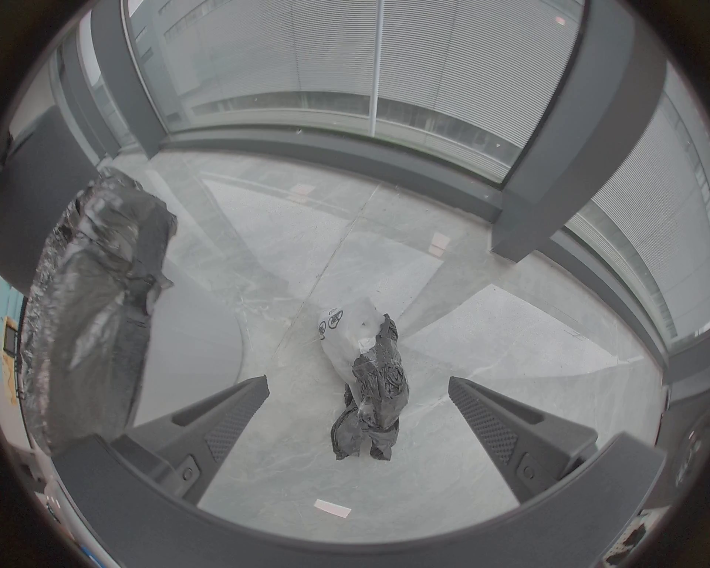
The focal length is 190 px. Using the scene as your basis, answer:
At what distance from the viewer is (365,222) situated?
0.343 m

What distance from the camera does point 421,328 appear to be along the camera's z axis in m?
0.267

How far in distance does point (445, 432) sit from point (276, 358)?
25.5cm

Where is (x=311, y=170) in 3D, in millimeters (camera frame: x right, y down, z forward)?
(-103, -269, 407)

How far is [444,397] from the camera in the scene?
0.747 feet

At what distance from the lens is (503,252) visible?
1.012ft

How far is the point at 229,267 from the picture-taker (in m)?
0.301

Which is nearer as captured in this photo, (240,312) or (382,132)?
(240,312)

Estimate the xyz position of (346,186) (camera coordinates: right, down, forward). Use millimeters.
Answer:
(-18, -210, 382)

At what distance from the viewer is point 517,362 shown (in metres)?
0.243

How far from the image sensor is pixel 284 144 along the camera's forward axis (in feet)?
1.309

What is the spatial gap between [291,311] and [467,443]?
32.2 cm

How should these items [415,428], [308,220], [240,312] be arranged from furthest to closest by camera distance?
[308,220], [240,312], [415,428]

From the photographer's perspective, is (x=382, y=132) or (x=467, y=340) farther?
(x=382, y=132)

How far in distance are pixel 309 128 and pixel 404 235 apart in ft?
1.279

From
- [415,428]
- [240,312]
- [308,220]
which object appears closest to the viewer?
[415,428]

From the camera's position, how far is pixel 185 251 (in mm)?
316

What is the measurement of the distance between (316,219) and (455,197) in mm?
283

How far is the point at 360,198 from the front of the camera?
36.8cm

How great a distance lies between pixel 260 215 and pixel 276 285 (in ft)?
0.548

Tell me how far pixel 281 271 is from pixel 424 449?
336 millimetres

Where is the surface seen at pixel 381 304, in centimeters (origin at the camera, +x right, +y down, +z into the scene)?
(3.9, 2.8, 28.1)

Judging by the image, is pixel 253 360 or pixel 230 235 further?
pixel 230 235
